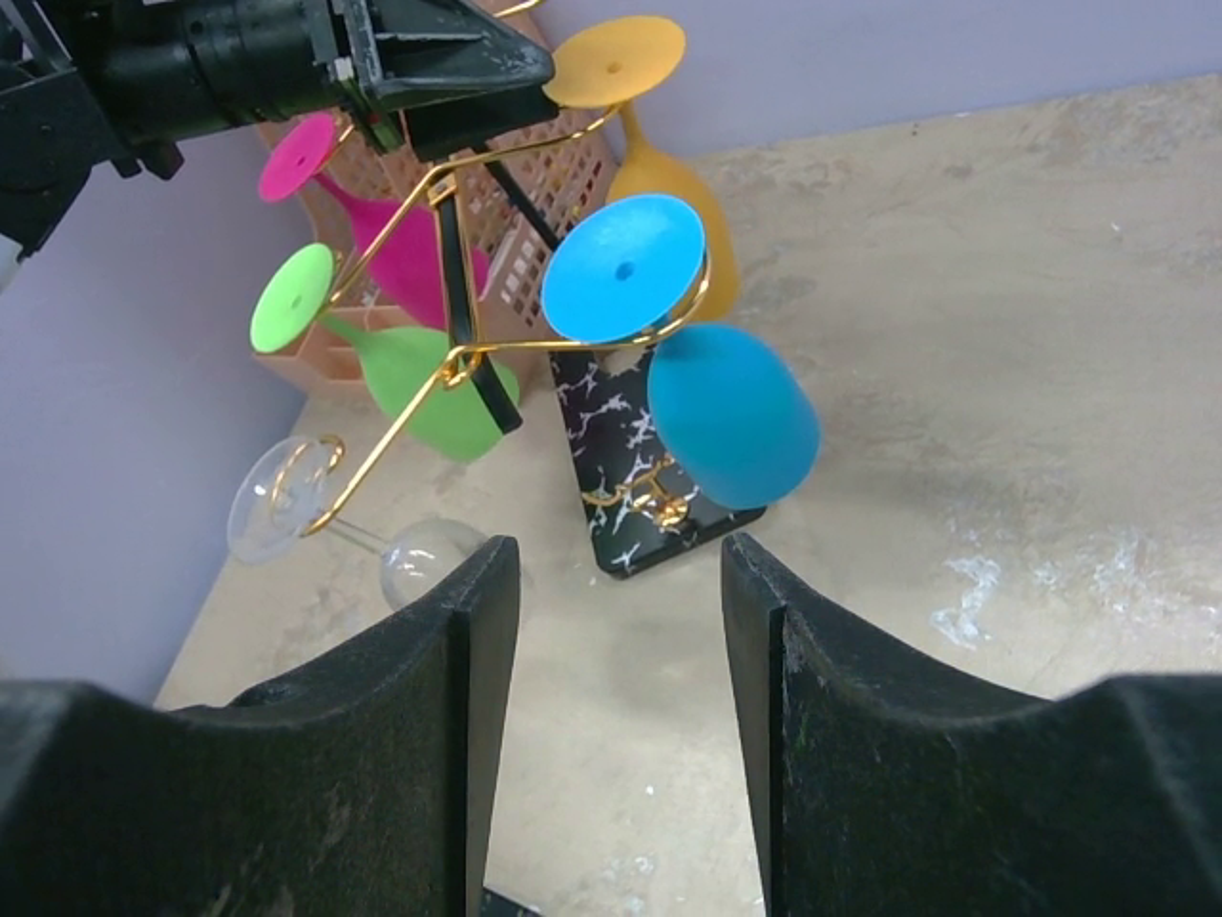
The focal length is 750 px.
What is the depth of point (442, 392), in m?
0.505
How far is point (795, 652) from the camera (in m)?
0.088
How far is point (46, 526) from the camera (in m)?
0.721
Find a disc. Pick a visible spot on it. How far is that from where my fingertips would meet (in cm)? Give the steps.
Where the fingertips would meet: pixel (618, 548), depth ~ 15.0 cm
Disc: pixel (631, 262), depth ~ 31.4 cm
Ahead = object depth - fingertip depth = 31.4 - 15.0 = 16.4 cm
Right of the fingertips ~ 0.4 cm
Down from the fingertips ~ -10.2 cm
Total distance = sqrt(ahead**2 + right**2 + down**2) = sqrt(16.4**2 + 0.4**2 + (-10.2)**2) = 19.3 cm
